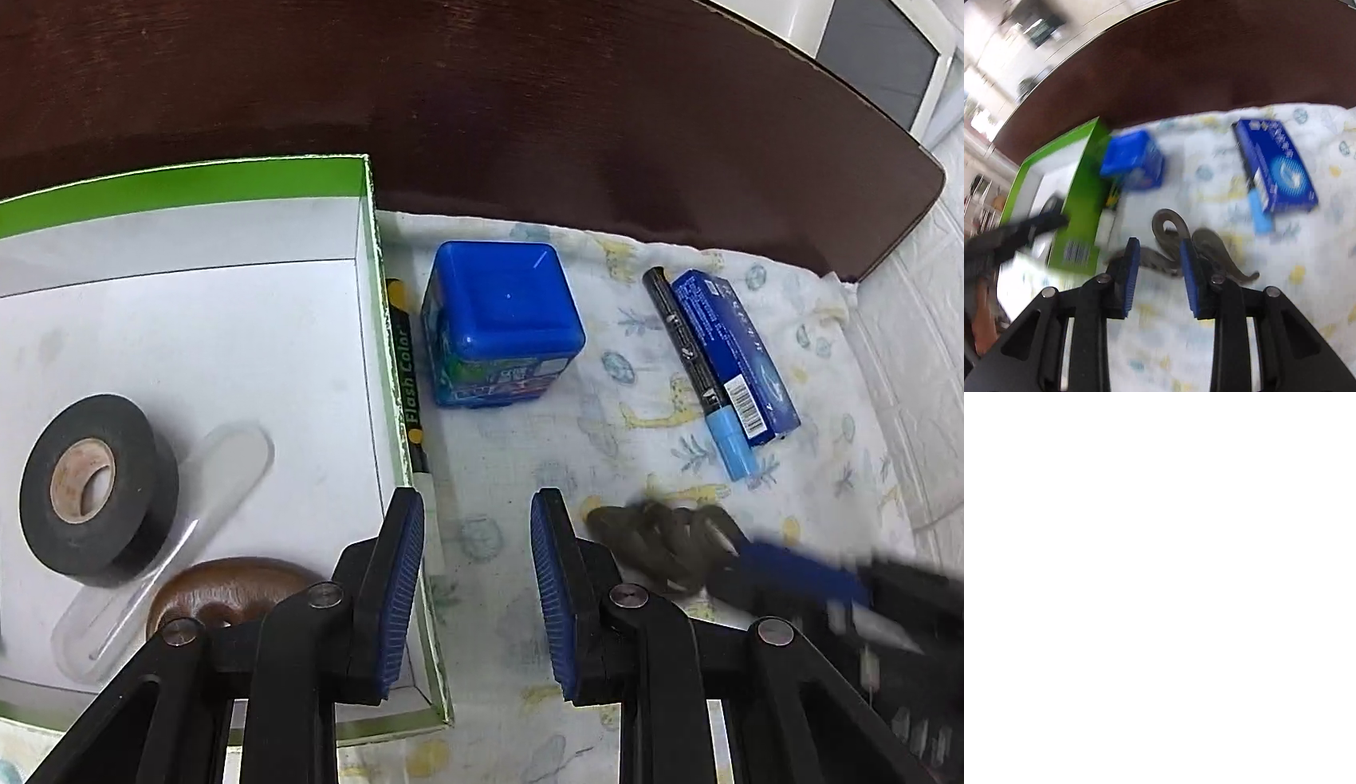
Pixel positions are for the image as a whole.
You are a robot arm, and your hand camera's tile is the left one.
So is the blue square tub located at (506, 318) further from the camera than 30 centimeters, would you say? No.
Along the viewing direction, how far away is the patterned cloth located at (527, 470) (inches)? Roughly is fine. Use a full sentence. The z-distance from the camera to the patterned cloth located at (527, 470) is 9 inches.
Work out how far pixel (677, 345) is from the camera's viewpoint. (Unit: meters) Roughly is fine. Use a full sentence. The distance between the lens and pixel (677, 345) is 0.27 meters.
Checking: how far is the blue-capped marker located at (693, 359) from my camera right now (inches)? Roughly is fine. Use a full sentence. The distance between the lens and the blue-capped marker located at (693, 359) is 10 inches.
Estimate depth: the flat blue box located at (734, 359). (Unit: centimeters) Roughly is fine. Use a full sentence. The depth of the flat blue box located at (734, 359) is 24 centimeters.
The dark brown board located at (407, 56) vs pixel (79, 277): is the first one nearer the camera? Yes.
